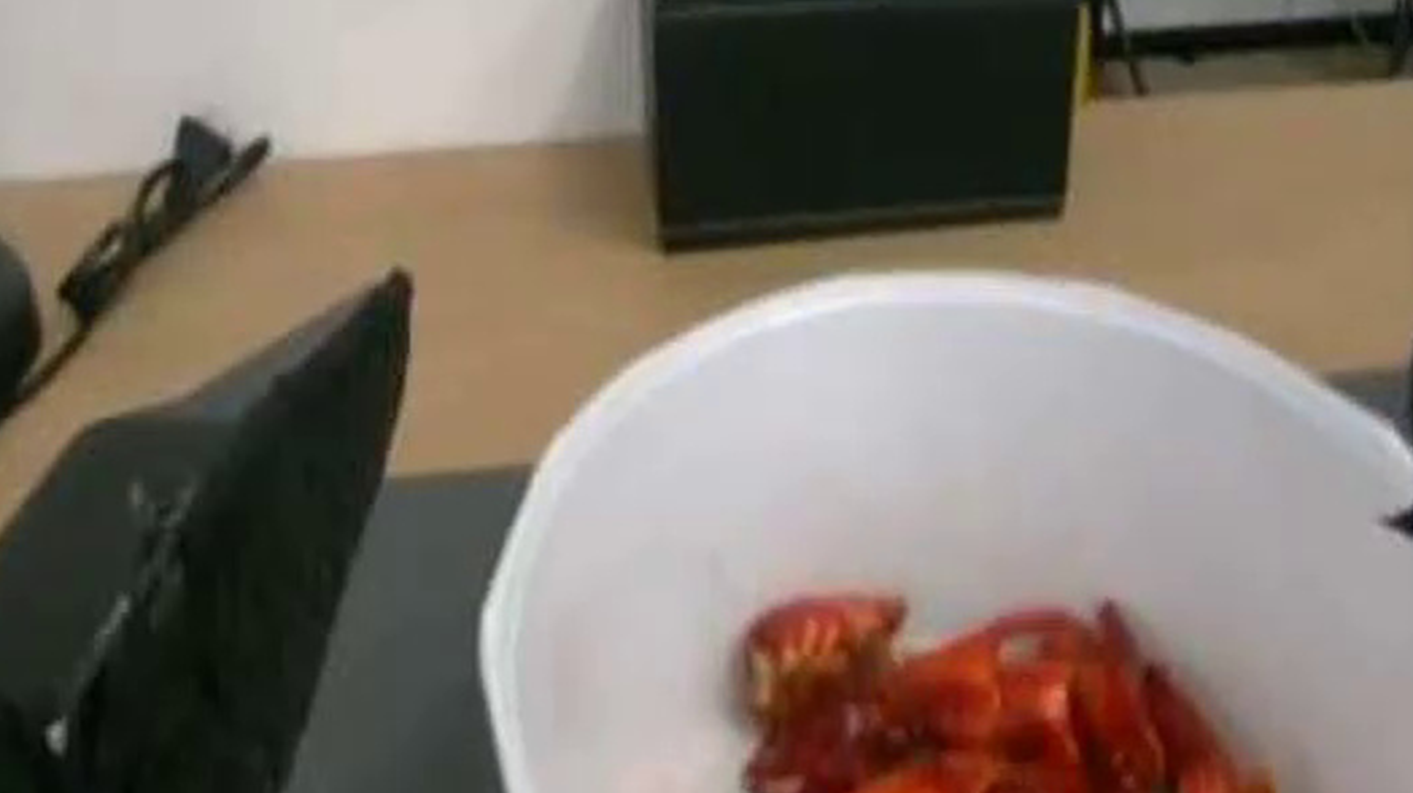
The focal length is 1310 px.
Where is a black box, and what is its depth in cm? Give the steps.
Position in the image: (856, 66)
Edge pixels: (644, 80), (1075, 63)
Apparent span = √((1075 - 644)² + (80 - 63)²) = 431 px
Actual span ≈ 20.3 cm
Distance from the camera = focal length · actual span / apparent span = 1310 · 20.3 / 431 = 61.7 cm
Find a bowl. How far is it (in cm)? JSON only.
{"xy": [964, 443], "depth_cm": 39.7}
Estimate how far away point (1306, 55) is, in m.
3.14
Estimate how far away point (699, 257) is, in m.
0.63
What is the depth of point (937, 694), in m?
0.35
